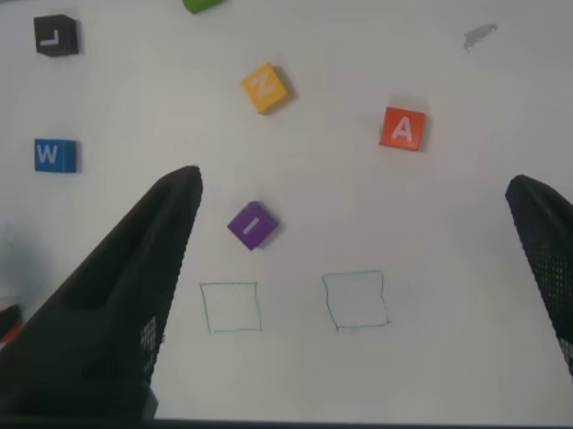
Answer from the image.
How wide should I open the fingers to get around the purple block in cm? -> around 3.1 centimetres
